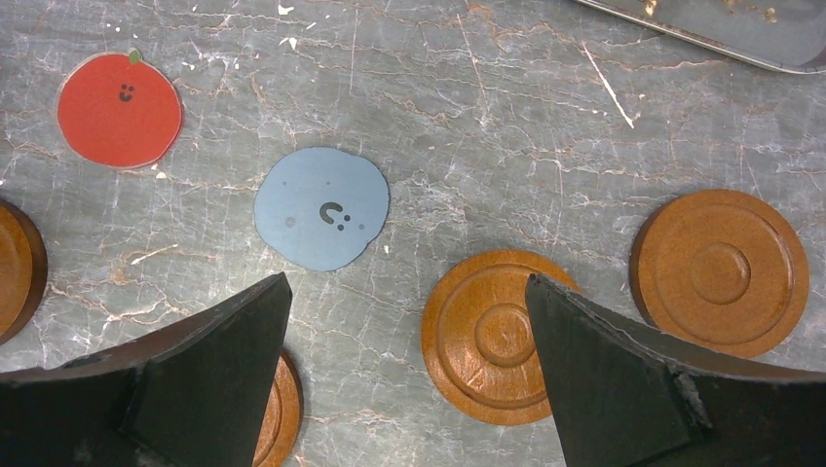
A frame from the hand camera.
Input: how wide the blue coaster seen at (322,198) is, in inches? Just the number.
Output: 3.3
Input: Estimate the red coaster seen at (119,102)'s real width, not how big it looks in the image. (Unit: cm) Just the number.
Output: 8.8
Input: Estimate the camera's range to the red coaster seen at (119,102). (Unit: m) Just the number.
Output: 0.289
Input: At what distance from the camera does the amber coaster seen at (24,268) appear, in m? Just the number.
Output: 0.271
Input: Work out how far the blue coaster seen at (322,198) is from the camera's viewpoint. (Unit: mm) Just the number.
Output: 281
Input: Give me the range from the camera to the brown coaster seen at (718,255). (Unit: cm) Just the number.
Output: 27.0
